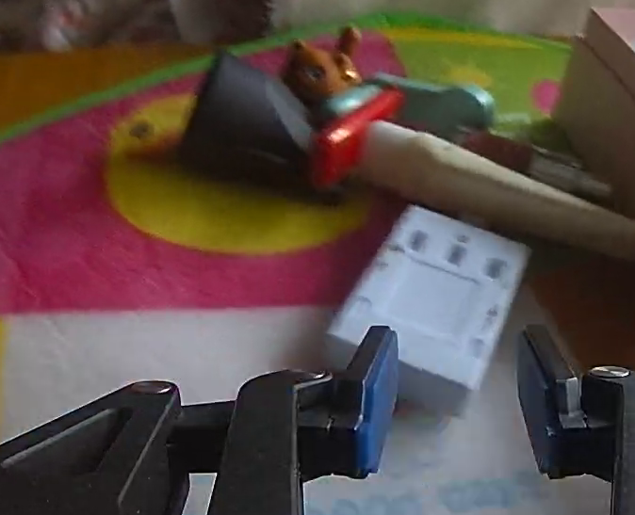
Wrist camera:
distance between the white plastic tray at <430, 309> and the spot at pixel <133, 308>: 10.0 centimeters
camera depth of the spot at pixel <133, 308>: 23.6 centimeters
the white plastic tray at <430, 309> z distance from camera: 22.5 centimeters
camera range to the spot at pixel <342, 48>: 34.3 centimeters
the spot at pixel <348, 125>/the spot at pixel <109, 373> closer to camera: The spot at pixel <109, 373>
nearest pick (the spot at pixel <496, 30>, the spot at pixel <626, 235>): The spot at pixel <626, 235>
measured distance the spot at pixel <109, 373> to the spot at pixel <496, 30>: 34.8 centimeters
